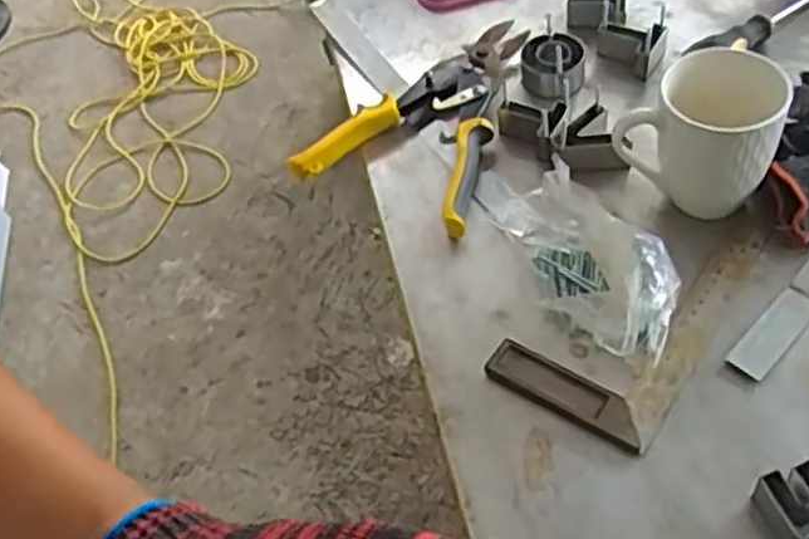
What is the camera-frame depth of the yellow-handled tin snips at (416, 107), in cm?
73.6
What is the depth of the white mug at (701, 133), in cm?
62.8
